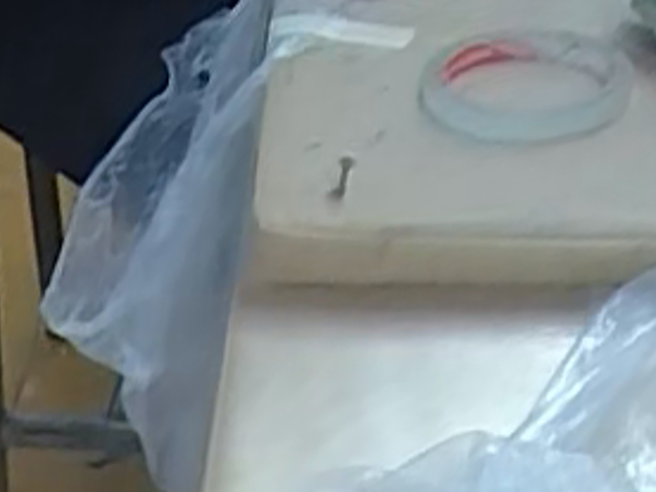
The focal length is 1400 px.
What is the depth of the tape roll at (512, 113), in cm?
68.2
